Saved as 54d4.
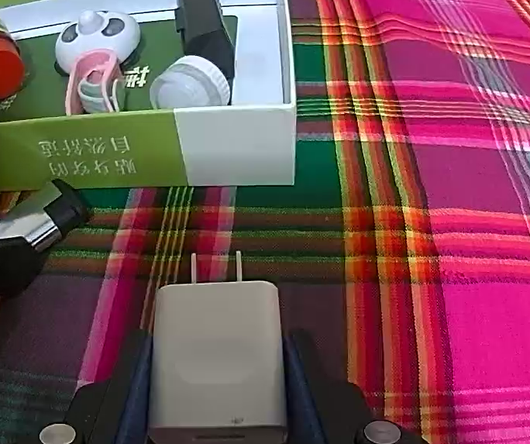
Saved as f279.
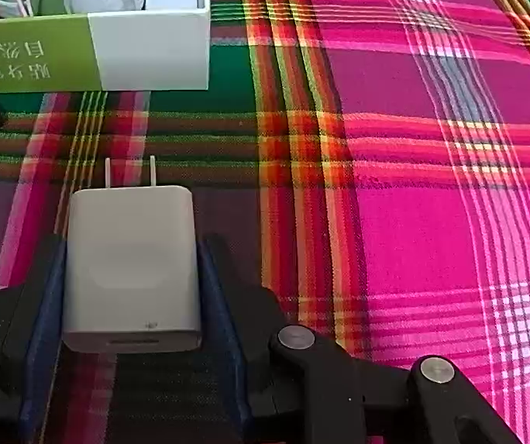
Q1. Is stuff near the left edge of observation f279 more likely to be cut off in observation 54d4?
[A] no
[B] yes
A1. A

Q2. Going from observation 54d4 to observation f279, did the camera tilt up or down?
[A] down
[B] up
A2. A

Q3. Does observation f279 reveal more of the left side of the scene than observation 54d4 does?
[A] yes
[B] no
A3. B

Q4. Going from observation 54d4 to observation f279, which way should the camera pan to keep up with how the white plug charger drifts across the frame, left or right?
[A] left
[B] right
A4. A

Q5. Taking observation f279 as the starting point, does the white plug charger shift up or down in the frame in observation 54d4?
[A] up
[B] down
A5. B

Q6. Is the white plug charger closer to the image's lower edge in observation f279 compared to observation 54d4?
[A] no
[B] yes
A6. A

